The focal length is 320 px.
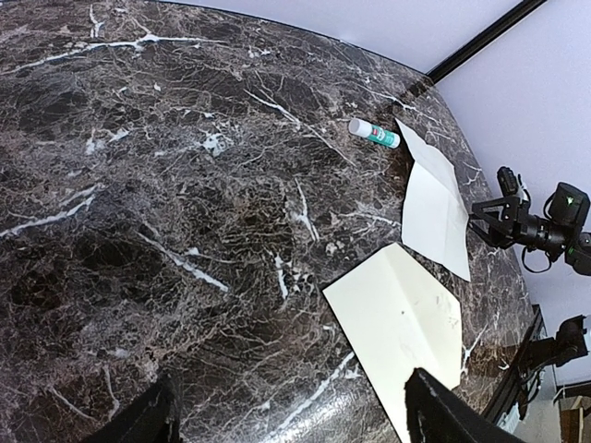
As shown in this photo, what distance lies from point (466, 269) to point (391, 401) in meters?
0.287

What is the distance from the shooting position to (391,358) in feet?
1.018

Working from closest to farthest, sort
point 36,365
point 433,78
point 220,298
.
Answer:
point 36,365, point 220,298, point 433,78

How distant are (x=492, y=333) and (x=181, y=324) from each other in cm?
52.0

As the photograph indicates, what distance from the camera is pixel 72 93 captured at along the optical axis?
0.231 meters

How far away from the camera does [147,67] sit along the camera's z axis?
0.936ft

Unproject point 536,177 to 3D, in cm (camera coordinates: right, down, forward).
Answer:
(64.2, -11.6, 63.6)

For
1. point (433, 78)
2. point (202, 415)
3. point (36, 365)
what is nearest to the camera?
point (36, 365)

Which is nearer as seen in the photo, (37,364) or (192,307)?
(37,364)

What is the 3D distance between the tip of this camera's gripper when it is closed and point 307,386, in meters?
0.185

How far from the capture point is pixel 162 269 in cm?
22.8

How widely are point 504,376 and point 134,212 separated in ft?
2.080

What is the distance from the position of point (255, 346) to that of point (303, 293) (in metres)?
0.069

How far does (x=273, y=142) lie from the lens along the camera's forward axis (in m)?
0.339

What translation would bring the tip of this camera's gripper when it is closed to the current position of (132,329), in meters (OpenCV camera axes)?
(-0.113, 0.022, 0.107)

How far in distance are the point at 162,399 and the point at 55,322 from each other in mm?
156

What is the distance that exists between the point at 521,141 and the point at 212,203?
2.632 ft

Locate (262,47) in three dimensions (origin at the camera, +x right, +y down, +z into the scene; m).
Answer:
(-0.035, -0.247, 0.401)

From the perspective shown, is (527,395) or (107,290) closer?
(107,290)

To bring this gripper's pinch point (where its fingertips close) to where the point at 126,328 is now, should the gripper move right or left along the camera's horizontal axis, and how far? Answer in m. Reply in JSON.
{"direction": "left", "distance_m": 0.117}

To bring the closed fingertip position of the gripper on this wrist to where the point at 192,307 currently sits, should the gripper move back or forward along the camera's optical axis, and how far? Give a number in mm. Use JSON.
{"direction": "forward", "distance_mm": 138}

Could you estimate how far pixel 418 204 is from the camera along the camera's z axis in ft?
1.489

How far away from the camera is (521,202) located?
0.435m

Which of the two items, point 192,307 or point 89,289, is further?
point 192,307

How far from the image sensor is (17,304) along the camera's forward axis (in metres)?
0.158

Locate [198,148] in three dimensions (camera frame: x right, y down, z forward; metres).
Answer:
(-0.084, -0.070, 0.285)

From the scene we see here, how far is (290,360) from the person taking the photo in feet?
0.839
